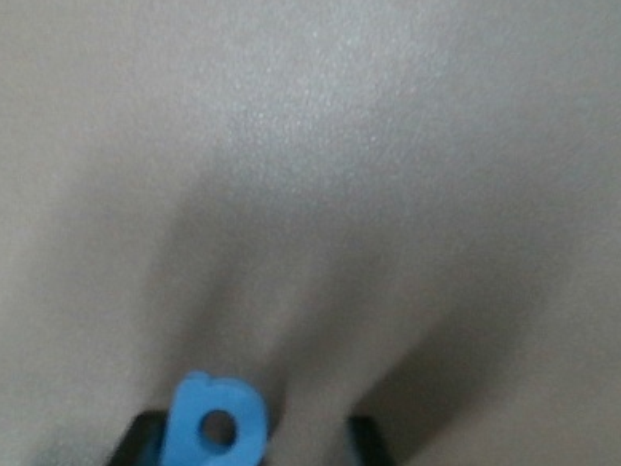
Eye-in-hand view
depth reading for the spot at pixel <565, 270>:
148 mm.
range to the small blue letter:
148 mm.
